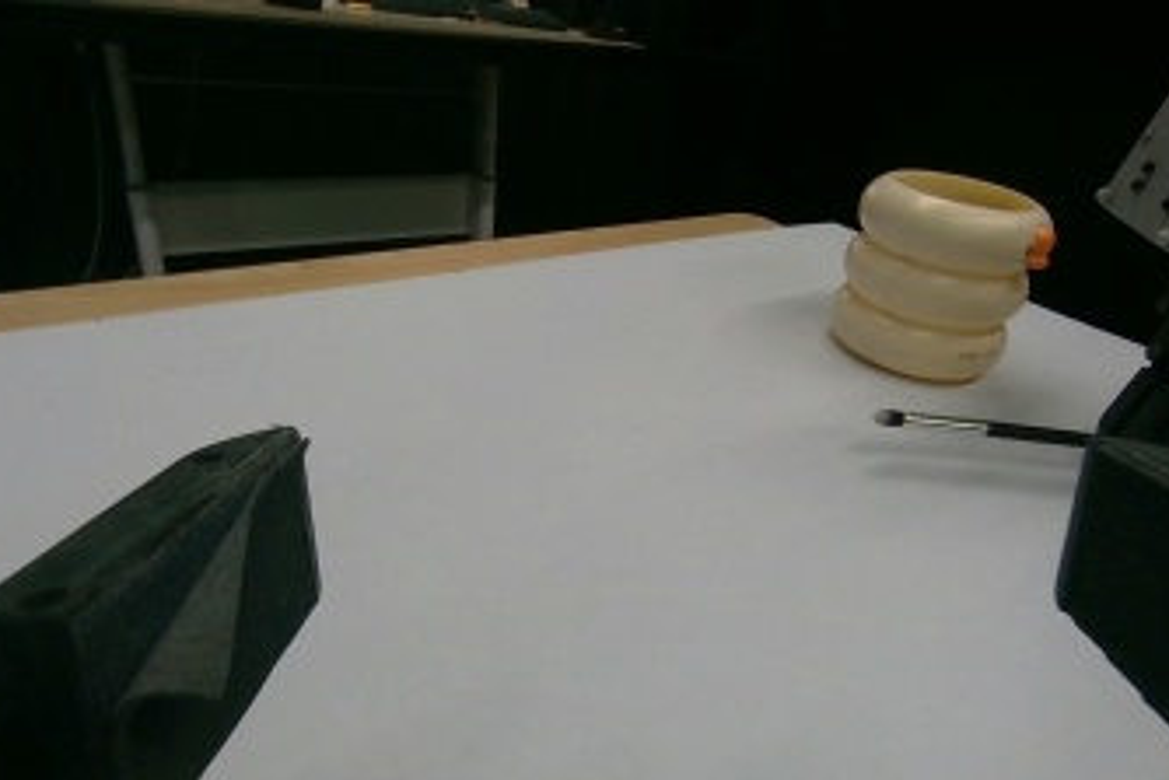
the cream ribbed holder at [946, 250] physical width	97 mm
